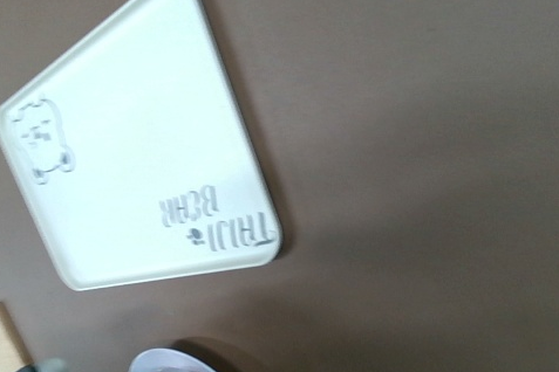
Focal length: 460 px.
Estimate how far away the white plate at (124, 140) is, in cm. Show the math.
True size ≈ 27.0 cm
Opposite edges: (86, 36), (173, 277)
Apparent size = √((173 − 86)² + (277 − 36)²) = 256 px
Distance = focal length × true size / apparent size = 460 × 27.0 / 256 = 48.5 cm
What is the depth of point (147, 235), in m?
0.52
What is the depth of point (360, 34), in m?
0.31
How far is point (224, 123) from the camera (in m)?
0.40
